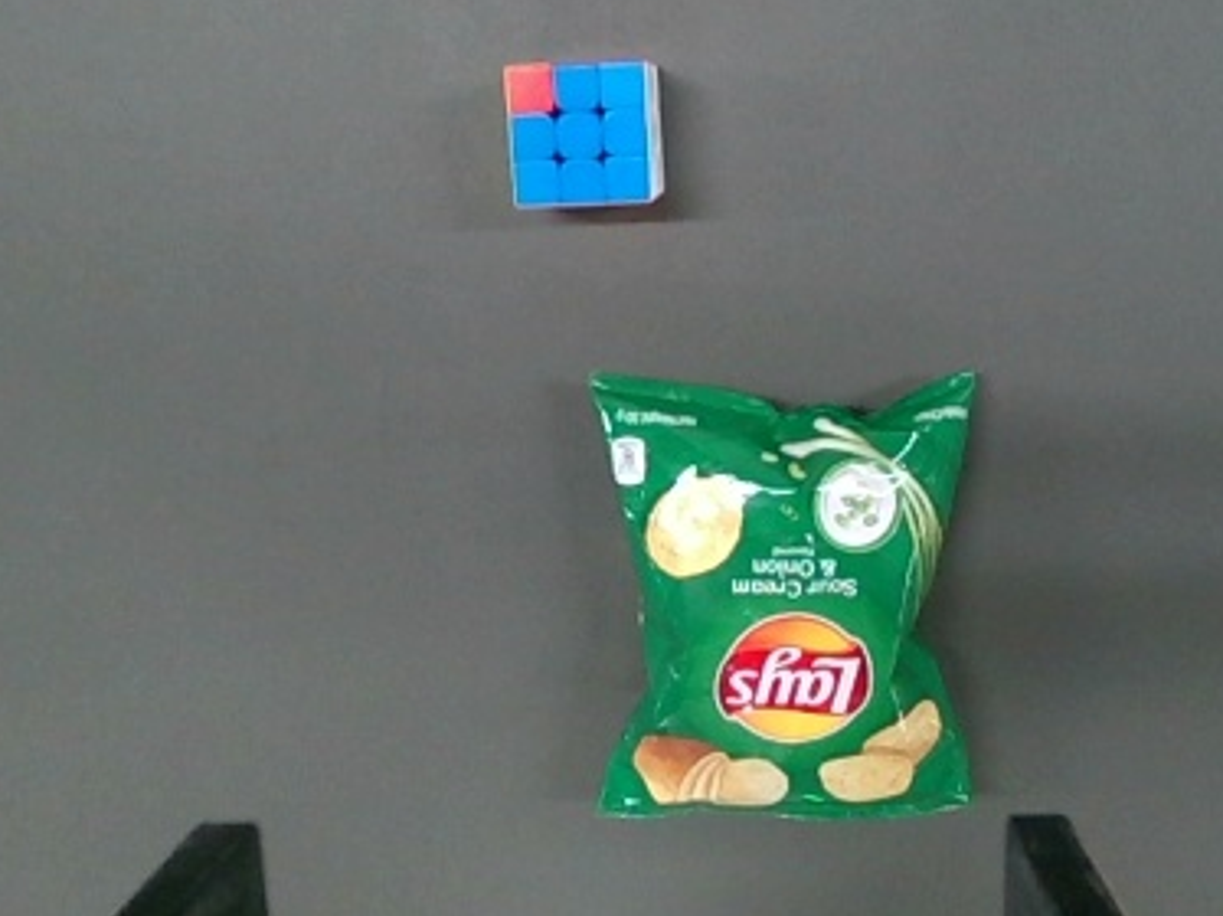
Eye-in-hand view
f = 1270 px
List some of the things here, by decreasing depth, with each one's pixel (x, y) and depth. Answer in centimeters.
- green chip bag: [786, 561], 53.3 cm
- blue puzzle cube: [580, 135], 49.5 cm

